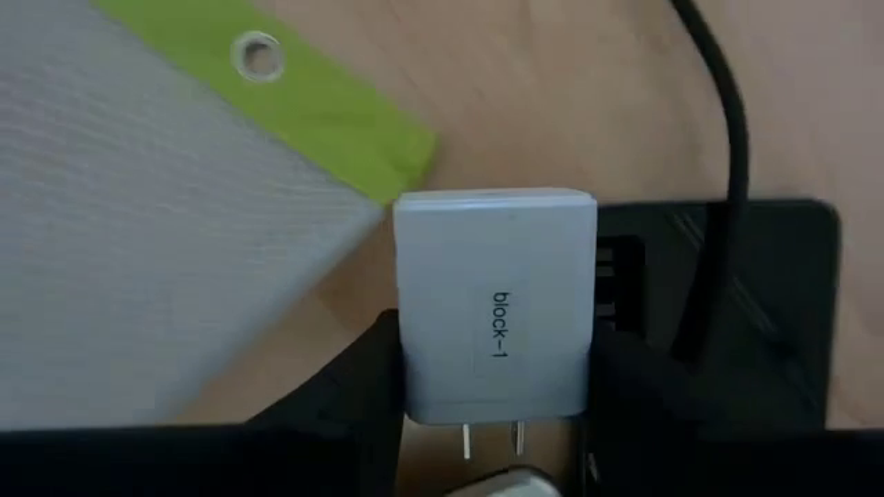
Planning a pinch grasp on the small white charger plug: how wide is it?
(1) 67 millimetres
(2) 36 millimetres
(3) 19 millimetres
(2)
